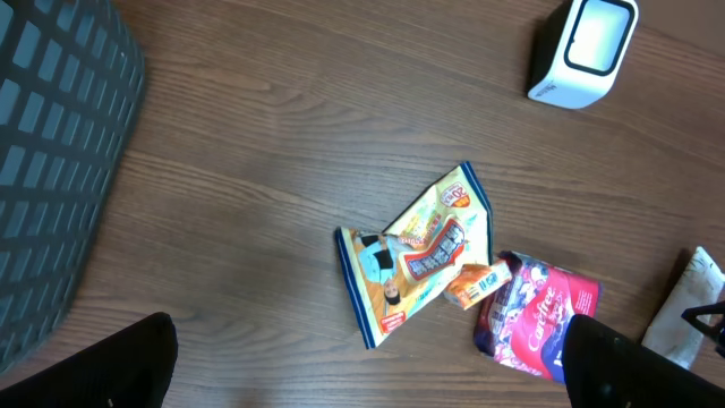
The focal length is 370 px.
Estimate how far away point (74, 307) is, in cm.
40.2
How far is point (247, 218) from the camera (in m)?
0.438
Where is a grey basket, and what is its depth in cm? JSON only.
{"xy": [71, 57], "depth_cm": 27.3}
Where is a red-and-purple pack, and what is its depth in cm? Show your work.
Pixel: (529, 311)
Opposite edges: (517, 368), (553, 267)
Size in the image = √((553 - 517)² + (368 - 267)²) = 107 px
True size ≈ 13.0 cm
Distance = focal length · true size / size in the image = 370 · 13.0 / 107 = 45.0 cm
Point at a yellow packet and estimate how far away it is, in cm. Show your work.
Pixel: (401, 262)
Opposite edges: (349, 292), (491, 216)
Size in the image = √((491 - 349)² + (292 - 216)²) = 161 px
True size ≈ 19.6 cm
Distance = focal length · true size / size in the image = 370 · 19.6 / 161 = 45.0 cm
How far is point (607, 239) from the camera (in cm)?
51.9
